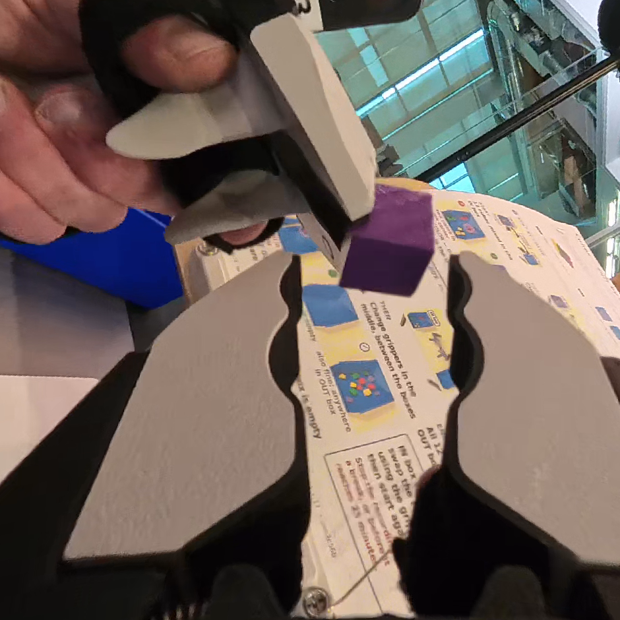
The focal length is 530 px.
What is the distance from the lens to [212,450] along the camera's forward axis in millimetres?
78

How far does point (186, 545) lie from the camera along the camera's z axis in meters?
0.066

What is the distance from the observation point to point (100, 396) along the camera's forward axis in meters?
0.089

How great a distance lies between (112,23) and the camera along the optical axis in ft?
0.465

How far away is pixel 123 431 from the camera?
8.2 centimetres

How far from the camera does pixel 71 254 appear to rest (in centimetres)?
47.0

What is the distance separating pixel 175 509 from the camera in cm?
7.0

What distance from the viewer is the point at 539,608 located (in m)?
0.055

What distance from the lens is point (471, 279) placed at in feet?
0.362
